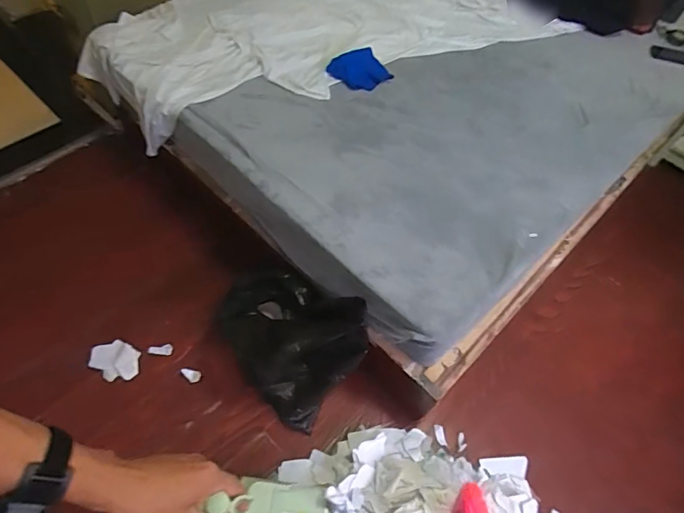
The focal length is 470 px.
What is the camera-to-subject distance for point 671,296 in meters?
1.70

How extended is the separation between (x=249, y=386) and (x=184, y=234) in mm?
683

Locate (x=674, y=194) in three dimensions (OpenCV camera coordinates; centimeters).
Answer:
(150.2, -28.2, 210.7)

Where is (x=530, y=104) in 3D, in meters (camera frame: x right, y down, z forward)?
(0.661, -0.533, 1.629)

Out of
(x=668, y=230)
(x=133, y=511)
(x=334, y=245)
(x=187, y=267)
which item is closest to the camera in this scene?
(x=133, y=511)

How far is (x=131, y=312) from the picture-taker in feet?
4.91

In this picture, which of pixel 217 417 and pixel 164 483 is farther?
pixel 217 417

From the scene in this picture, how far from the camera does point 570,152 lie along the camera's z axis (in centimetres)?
150.6

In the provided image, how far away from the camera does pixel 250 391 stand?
52.80 inches

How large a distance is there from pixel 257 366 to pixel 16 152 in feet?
4.53

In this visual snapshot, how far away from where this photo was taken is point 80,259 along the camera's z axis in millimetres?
1661

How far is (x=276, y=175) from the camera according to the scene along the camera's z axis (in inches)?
48.32

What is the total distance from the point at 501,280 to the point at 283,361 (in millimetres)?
640

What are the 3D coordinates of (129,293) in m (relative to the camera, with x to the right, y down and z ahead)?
(-0.718, 0.124, 1.571)

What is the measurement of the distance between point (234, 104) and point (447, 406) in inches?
43.97

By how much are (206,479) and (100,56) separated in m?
1.44

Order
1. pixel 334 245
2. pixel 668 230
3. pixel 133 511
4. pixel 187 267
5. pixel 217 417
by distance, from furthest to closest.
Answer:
pixel 668 230 > pixel 187 267 > pixel 217 417 > pixel 334 245 > pixel 133 511

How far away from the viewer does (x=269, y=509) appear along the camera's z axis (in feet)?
3.71

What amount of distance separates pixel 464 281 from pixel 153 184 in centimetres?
133.8

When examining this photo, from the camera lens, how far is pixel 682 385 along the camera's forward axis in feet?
4.92

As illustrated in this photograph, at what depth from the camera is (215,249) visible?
5.272ft

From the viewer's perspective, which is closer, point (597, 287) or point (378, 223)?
point (378, 223)

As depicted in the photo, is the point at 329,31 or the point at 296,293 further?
the point at 329,31
